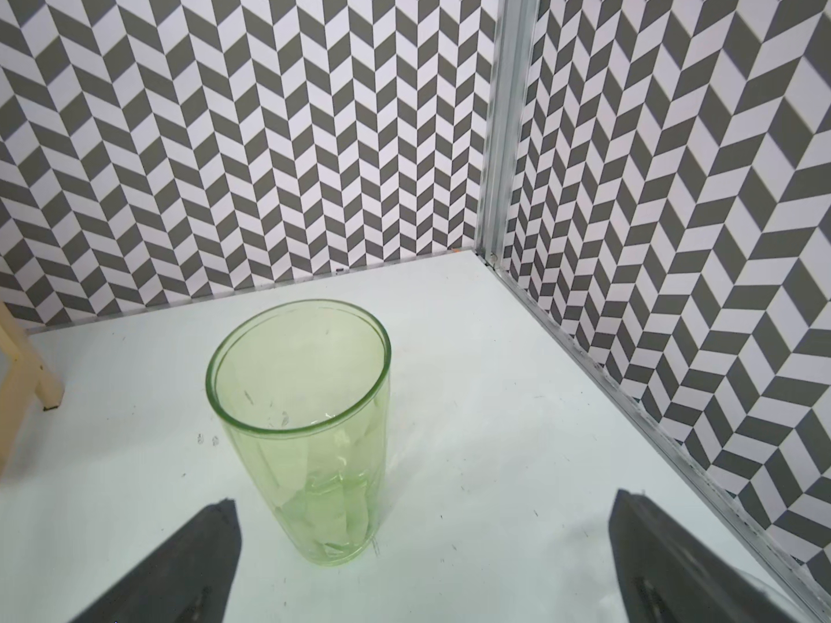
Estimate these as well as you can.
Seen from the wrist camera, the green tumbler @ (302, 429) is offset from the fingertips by 38 mm to the left.
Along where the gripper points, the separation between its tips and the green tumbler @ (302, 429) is 46 mm.
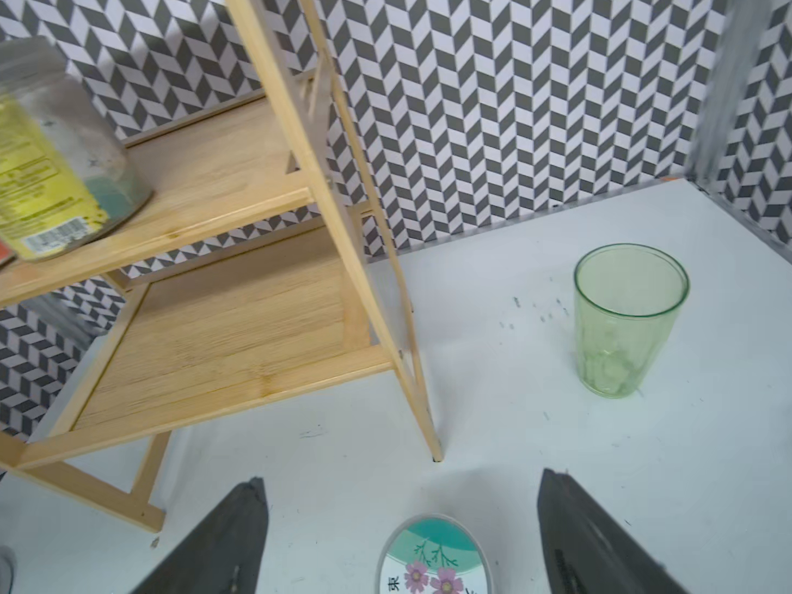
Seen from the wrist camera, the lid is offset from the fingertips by 35 mm to the right.
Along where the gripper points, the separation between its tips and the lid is 85 mm.
